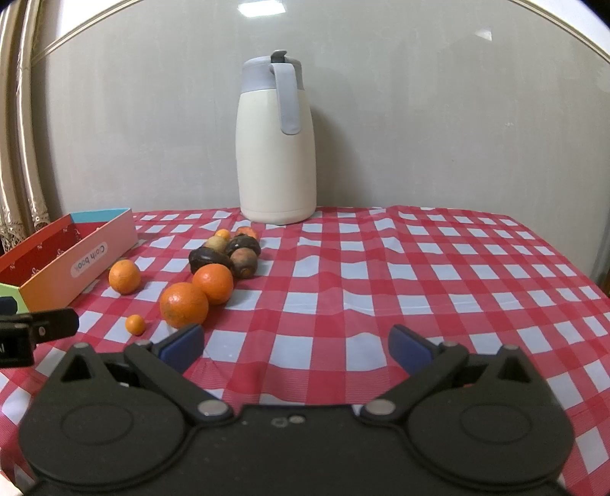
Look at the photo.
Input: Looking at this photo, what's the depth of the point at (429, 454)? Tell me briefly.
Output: Around 3.9 centimeters.
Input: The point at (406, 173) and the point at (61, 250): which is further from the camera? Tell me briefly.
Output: The point at (406, 173) is further away.
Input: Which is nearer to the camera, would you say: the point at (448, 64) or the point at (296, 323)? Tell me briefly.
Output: The point at (296, 323) is nearer.
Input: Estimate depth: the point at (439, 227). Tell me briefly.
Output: Maybe 42.2 centimeters.
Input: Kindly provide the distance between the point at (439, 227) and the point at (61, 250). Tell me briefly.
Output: The distance is about 66.1 centimeters.
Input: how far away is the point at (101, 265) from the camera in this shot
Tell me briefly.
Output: 32.1 centimeters from the camera.
